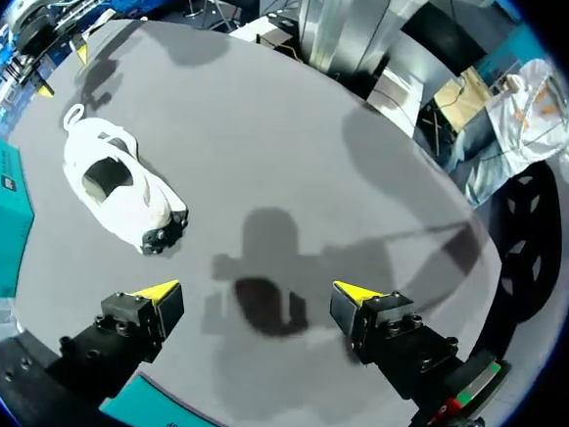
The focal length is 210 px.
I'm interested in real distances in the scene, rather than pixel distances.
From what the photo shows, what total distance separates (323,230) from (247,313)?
0.148 meters

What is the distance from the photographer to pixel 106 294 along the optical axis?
0.209 m

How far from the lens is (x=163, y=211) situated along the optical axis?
187 mm

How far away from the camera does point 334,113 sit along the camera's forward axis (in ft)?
1.030

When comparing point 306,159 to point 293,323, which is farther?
point 306,159

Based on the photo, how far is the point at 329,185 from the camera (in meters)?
0.287

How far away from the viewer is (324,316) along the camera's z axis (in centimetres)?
25.1

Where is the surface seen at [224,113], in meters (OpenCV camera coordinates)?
(-0.091, -0.157, 0.288)

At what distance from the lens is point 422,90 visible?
0.703 m

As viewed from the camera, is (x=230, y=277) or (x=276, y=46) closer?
(x=230, y=277)

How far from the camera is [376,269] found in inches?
10.74

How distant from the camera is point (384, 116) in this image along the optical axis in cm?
33.1

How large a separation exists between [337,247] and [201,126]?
26.5 centimetres

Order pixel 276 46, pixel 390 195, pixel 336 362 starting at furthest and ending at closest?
pixel 276 46, pixel 390 195, pixel 336 362

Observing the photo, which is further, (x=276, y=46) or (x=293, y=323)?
(x=276, y=46)

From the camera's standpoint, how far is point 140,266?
0.229 meters

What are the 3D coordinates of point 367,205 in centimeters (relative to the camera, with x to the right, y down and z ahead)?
(12.3, -1.2, 29.0)

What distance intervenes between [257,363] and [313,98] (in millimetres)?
419

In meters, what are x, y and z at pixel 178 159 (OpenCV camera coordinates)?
(-0.152, -0.079, 0.265)

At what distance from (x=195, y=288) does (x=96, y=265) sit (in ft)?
0.583

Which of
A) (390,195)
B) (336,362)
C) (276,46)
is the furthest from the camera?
(276,46)

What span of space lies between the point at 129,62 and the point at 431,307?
2.695 feet

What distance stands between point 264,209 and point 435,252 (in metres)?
0.306
